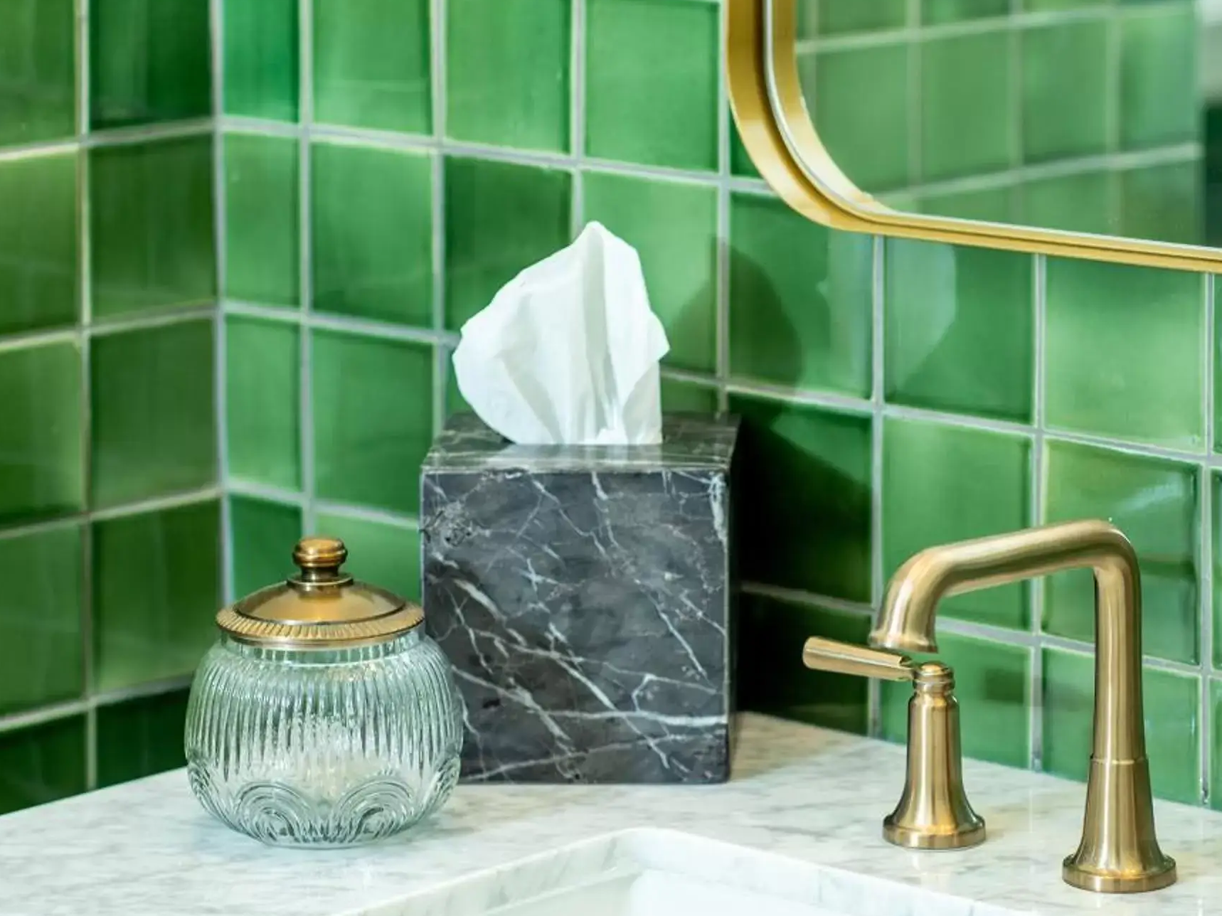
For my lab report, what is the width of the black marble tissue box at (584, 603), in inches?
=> Probably around 5 inches.
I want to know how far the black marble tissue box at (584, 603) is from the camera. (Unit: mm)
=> Roughly 1778 millimetres from the viewpoint.
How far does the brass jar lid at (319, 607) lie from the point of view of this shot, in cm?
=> Its depth is about 172 centimetres.
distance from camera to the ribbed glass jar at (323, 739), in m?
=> About 1.72 metres from the camera.
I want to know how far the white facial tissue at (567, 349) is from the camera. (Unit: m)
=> Somewhere near 1.81 metres.
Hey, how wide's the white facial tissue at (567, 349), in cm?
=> It's about 9 centimetres across.
